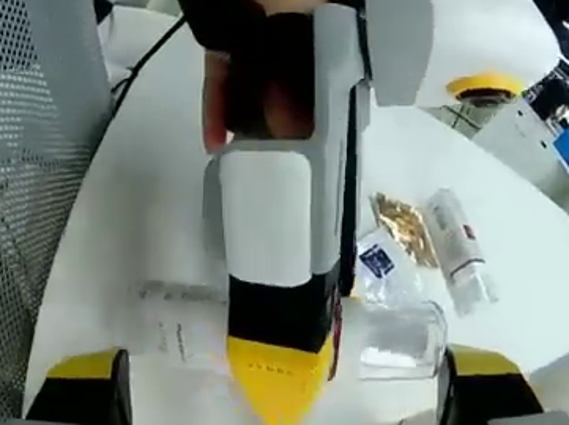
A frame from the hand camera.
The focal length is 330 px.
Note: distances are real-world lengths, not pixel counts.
The Euclidean distance from the point at (65,202) to the point at (76,10) measures 11.5 centimetres.
The real-world distance between the point at (59,107) and the point at (167,391) is approximately 17.2 centimetres.
Going straight from the point at (520,104) to the point at (275,356) covers 308.2 centimetres.
Taking the point at (459,43) as the reference, the point at (520,104) is farther away by 214.1 centimetres.
The estimated depth of the point at (76,10) from the camera is 14.2 centimetres.
The camera's distance to the point at (167,391) comes out to 12.5 centimetres.
The point at (59,107) is at a depth of 16.4 centimetres.
Looking at the point at (65,202) and the point at (275,356), the one further back is the point at (65,202).
